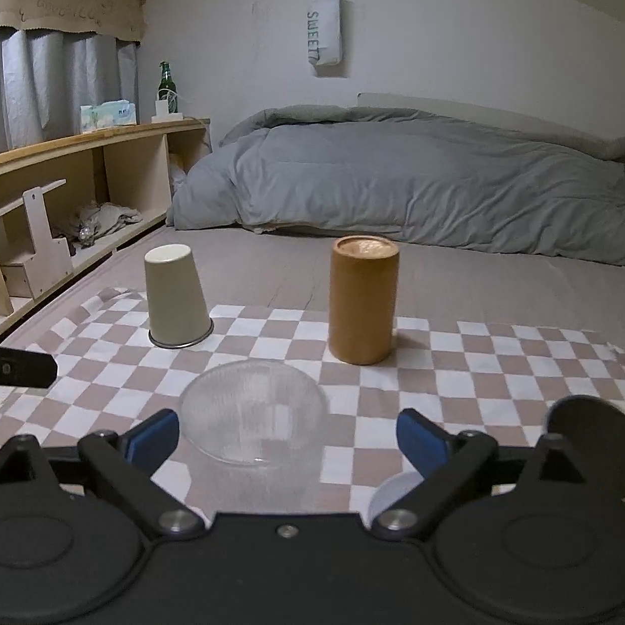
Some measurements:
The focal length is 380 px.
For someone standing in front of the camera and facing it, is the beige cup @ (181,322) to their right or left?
Right
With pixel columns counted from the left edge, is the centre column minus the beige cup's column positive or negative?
Positive
